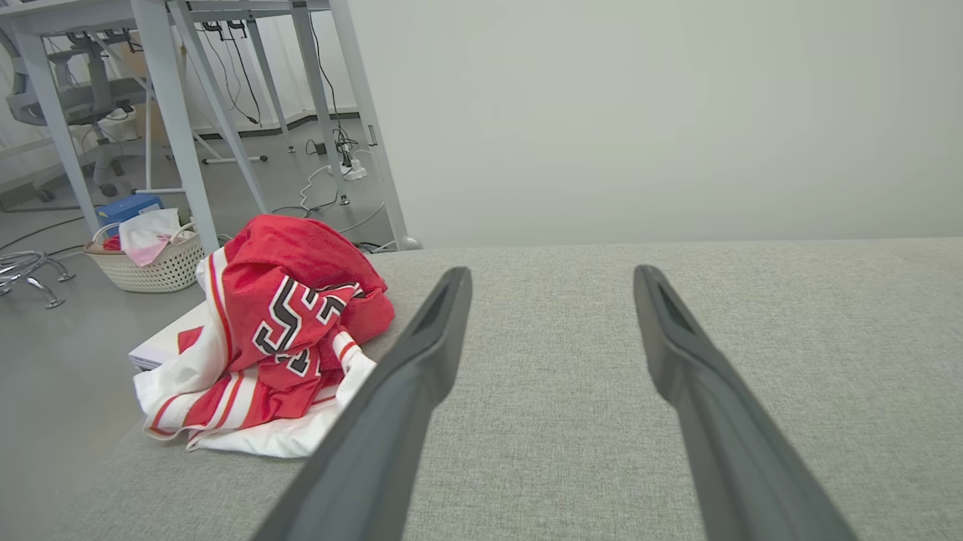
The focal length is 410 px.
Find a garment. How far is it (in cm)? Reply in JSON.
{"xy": [267, 332], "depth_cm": 25.1}
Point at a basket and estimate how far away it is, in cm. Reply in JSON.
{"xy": [163, 278], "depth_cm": 109.8}
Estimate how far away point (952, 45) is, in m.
0.514
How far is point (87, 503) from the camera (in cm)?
24.9
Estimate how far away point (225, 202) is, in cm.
172.4
